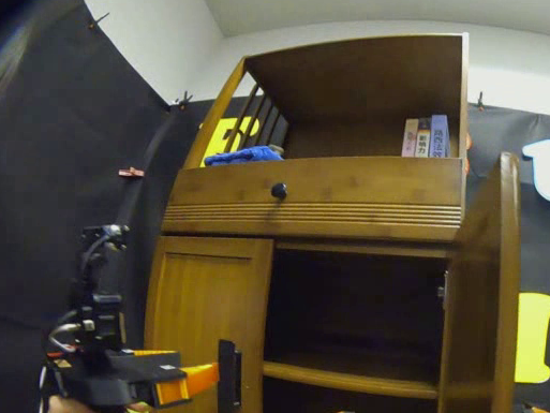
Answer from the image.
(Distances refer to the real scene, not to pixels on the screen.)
The estimated distance from point (264, 296) to point (541, 375) is 86.2 centimeters.
The z-distance from the camera to point (331, 351) is 69.5 centimeters.
In the real scene, point (375, 387) and point (374, 290) are separated by 35.7 centimeters, point to point.
